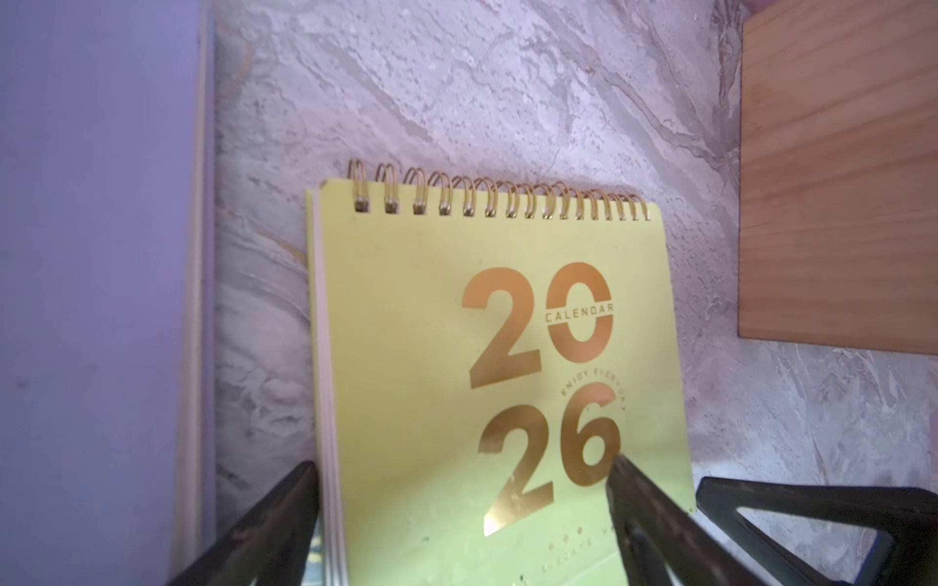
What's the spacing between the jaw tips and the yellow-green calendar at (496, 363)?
0.033 m
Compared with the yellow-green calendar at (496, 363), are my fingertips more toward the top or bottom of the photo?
bottom
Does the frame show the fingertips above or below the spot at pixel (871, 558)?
above
